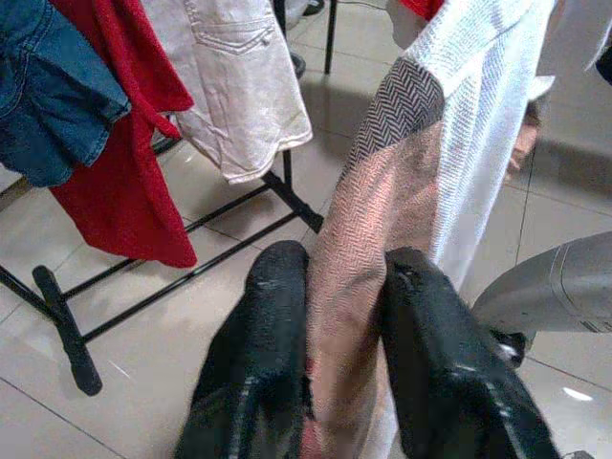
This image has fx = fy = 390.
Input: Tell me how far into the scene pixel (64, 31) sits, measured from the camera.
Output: ~43.7 centimetres.
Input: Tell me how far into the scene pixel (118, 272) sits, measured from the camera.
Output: ~103.2 centimetres.
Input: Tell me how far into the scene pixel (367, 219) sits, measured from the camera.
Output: ~7.9 centimetres.
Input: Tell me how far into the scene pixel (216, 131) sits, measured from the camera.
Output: ~67.6 centimetres.
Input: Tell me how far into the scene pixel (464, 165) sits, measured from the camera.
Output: ~10.4 centimetres.
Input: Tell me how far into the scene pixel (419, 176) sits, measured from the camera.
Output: ~8.9 centimetres.
